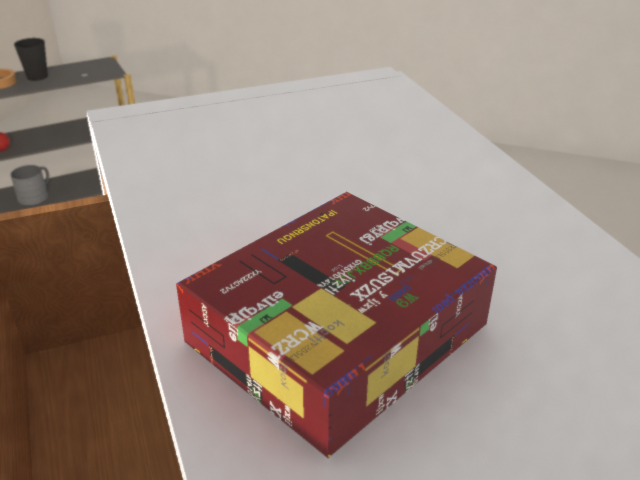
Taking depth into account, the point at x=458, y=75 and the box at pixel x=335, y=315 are 354 cm apart.
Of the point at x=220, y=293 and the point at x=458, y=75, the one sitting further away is the point at x=458, y=75.
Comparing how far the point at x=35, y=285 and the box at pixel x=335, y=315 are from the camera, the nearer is the box at pixel x=335, y=315.
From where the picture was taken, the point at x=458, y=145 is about 38 cm away.
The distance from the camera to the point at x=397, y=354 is 21 cm.
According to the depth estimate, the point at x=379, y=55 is 365 cm from the camera.
